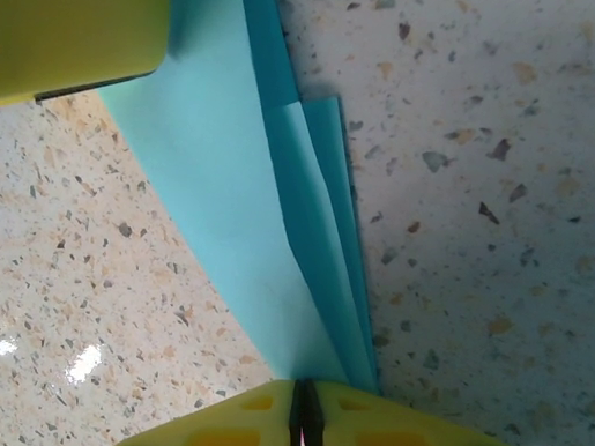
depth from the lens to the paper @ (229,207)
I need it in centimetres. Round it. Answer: 9 cm
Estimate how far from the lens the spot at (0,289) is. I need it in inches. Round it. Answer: 5 in
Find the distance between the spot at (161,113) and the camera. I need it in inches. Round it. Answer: 4 in
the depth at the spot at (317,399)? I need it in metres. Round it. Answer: 0.08 m
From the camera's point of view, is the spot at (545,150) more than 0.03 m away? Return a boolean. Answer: true
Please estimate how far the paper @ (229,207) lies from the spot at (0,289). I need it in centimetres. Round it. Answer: 9 cm
